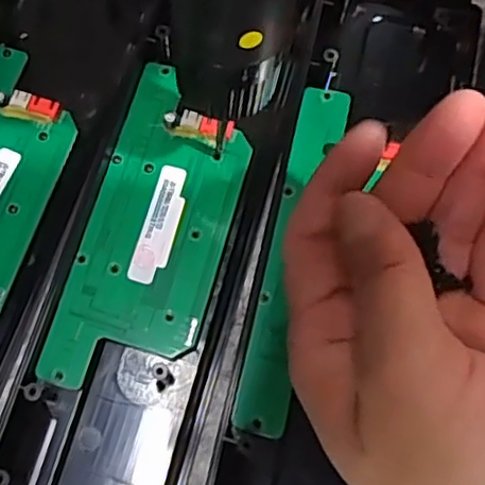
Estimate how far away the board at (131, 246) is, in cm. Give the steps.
Opposite edges: (173, 68), (58, 388)
Actual size ~ 13.5 cm
Size in pixels = sqrt((173 - 58)**2 + (388 - 68)**2) = 340 px
Focal length ~ 660 px
Depth = focal length * actual size / size in pixels = 660 * 13.5 / 340 = 26.2 cm
